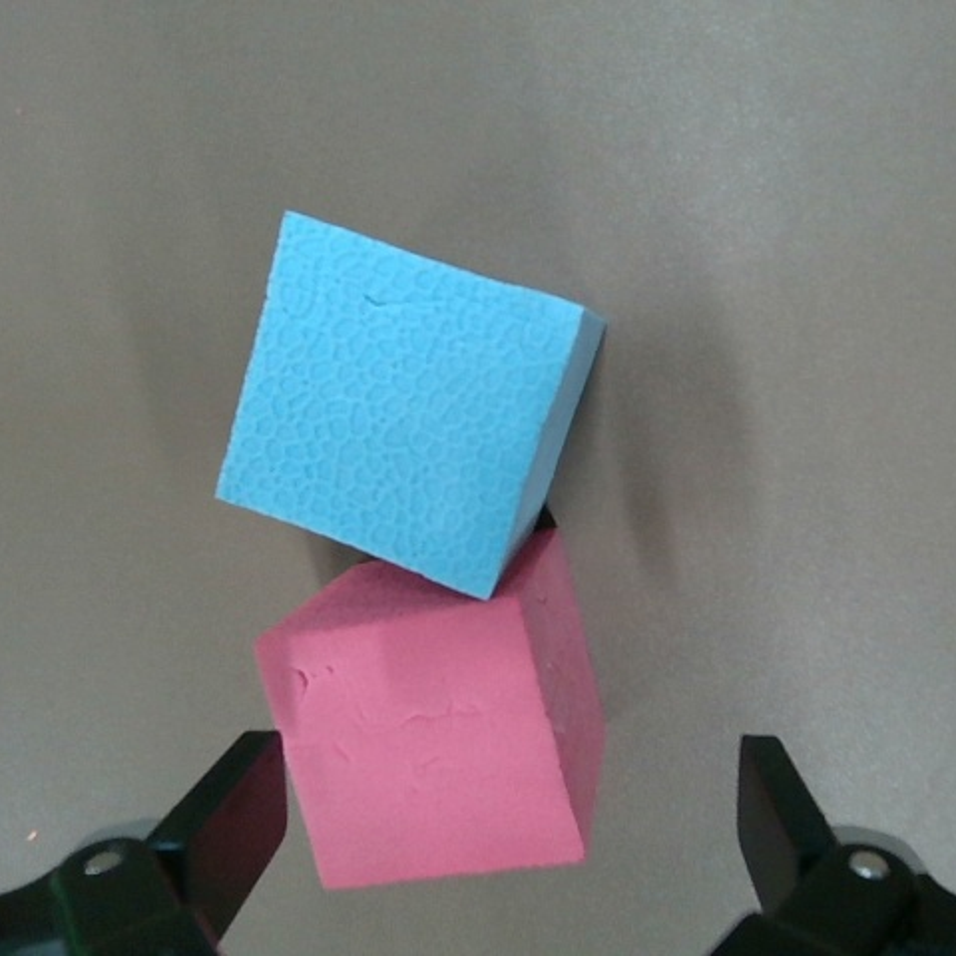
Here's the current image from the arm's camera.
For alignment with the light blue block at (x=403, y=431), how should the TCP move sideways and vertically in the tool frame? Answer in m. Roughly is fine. 0.02 to the left, 0.07 up
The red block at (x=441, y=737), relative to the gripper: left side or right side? left
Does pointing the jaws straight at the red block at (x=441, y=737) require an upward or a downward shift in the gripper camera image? up
